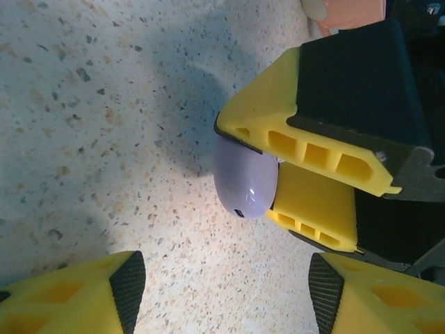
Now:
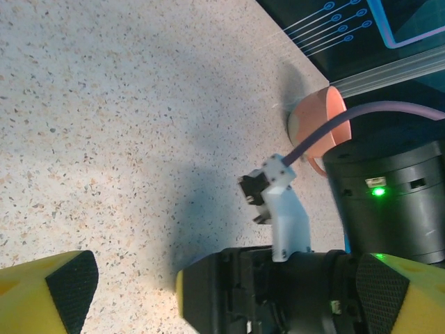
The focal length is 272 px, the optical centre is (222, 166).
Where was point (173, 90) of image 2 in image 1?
out of view
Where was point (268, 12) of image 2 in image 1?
out of view
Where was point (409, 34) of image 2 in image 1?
out of view
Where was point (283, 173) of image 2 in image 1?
moved
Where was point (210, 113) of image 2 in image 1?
out of view
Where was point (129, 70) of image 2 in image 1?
out of view
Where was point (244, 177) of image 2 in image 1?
moved
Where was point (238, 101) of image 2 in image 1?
out of view
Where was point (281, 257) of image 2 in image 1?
out of view
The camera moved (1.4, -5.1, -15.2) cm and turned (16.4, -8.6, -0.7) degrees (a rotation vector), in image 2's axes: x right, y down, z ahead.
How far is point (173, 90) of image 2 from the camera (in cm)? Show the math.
Same point in image 1: out of view, so can't triangulate
Depth: about 27.6 cm
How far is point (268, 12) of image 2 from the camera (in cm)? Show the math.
Same point in image 1: out of view, so can't triangulate
Depth: about 48.6 cm
